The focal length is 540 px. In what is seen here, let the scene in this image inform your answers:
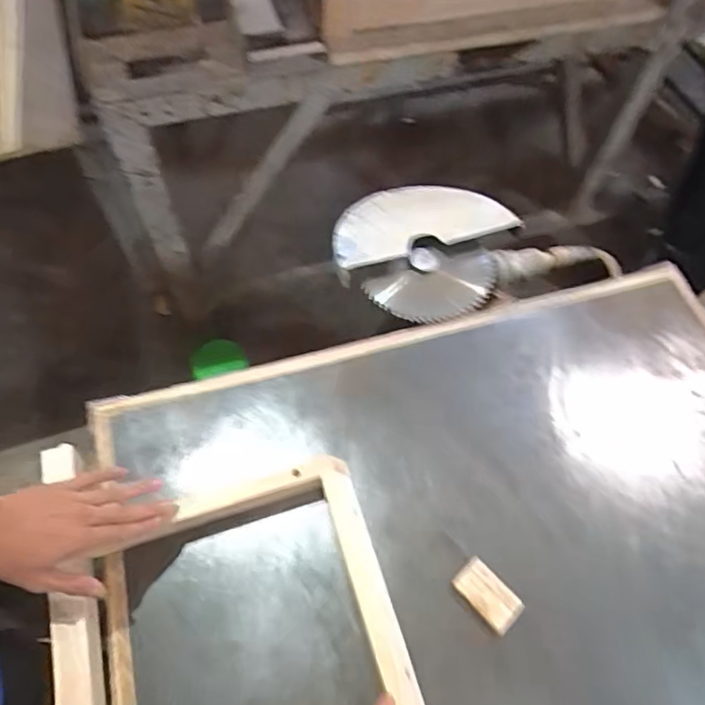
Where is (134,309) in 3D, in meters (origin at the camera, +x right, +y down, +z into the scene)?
(-0.636, -0.125, 1.583)

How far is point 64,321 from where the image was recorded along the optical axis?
63.65 inches

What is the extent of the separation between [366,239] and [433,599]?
0.489m

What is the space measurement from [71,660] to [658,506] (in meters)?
0.650

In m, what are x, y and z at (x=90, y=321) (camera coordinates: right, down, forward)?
(-0.779, -0.091, 1.610)

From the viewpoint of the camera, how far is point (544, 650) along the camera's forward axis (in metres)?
0.558

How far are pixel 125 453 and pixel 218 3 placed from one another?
820 mm

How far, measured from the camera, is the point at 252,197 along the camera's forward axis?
1071mm

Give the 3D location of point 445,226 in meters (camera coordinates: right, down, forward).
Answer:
(0.142, -0.192, 0.827)

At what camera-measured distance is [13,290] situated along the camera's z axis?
166.7 cm

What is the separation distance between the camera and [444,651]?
0.555 m

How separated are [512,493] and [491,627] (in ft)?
0.494

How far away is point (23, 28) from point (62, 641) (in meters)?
0.988

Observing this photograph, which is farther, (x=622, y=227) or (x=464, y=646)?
(x=622, y=227)

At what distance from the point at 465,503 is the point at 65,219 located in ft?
5.431

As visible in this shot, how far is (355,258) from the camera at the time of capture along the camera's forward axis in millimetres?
767

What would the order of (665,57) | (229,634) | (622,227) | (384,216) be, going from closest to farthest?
(229,634) → (384,216) → (665,57) → (622,227)

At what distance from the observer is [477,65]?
3.235ft

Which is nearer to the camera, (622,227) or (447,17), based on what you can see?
(447,17)

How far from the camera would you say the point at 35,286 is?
1667 millimetres

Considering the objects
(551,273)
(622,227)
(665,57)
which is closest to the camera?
(551,273)

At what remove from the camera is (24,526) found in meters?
0.465

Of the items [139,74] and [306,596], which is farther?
[139,74]
